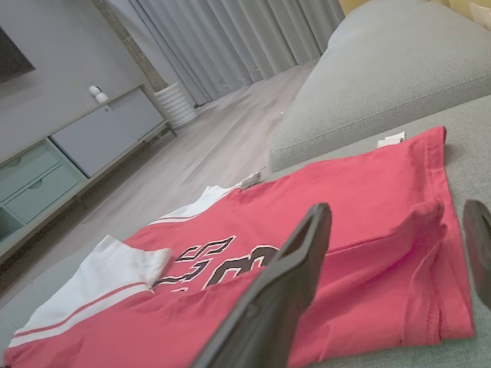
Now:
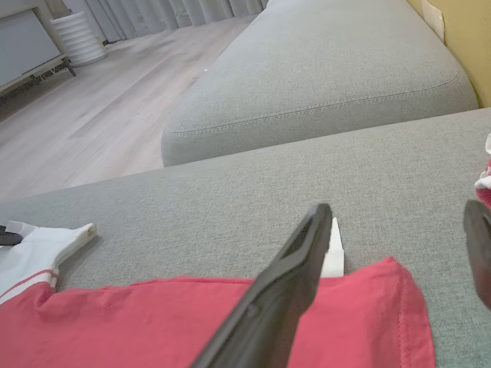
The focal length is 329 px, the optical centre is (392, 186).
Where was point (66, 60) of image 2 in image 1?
[168, 124]
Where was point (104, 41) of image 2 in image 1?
[195, 105]
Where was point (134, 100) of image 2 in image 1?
[228, 146]
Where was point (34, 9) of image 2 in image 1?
[141, 86]
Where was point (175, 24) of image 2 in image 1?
[250, 80]
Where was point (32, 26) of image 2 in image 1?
[140, 100]
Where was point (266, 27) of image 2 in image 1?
[334, 58]
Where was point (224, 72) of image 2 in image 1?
[310, 97]
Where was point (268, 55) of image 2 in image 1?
[343, 77]
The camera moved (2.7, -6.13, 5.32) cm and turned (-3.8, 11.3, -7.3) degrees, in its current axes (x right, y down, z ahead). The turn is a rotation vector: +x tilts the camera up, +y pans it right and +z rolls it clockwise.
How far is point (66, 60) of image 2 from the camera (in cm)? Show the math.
In image 1: (168, 124)
Lens distortion: too large to triangulate
Depth by eye: about 231.1 cm
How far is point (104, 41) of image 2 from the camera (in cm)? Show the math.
In image 1: (195, 105)
Lens distortion: too large to triangulate
Depth by eye: about 316.9 cm
